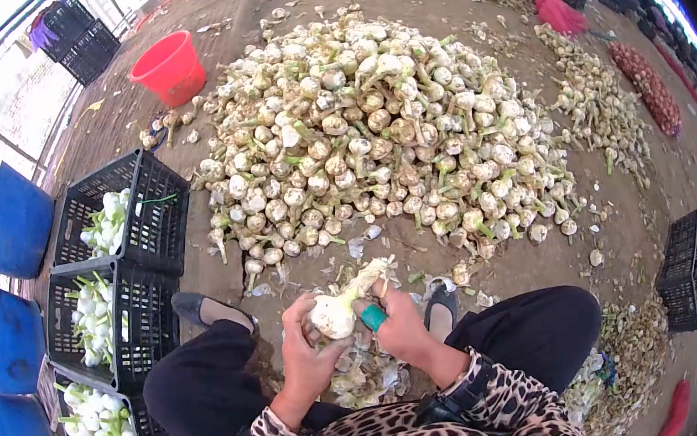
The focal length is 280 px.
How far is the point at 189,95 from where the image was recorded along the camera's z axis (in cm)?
81.9

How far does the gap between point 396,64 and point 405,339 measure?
1.792 feet

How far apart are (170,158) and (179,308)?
52.1cm

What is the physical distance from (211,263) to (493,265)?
2.502 feet

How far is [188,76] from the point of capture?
0.766 metres

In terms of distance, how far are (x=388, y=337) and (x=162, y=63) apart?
1019mm

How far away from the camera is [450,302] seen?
66.1 cm

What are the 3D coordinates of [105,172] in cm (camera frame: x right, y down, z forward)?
(-65.1, -13.9, 54.2)

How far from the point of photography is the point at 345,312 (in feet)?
1.008

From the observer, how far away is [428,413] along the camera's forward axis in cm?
28.6

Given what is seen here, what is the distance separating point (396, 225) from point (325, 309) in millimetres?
485

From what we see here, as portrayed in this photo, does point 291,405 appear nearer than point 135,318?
Yes

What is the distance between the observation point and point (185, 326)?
568 mm

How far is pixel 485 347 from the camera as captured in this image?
0.392 metres

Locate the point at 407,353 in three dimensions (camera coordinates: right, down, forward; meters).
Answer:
(0.071, 0.152, 0.290)

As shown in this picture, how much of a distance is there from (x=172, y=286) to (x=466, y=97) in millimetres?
868

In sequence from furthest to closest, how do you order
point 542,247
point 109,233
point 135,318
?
point 542,247, point 109,233, point 135,318

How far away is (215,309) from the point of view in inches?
22.08

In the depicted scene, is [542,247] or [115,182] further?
[542,247]

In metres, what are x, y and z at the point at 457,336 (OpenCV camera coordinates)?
(0.233, 0.239, 0.515)

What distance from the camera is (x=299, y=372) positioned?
0.932ft

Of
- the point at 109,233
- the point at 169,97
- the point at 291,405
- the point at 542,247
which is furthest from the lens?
the point at 169,97

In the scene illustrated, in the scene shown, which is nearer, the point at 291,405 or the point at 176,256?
the point at 291,405
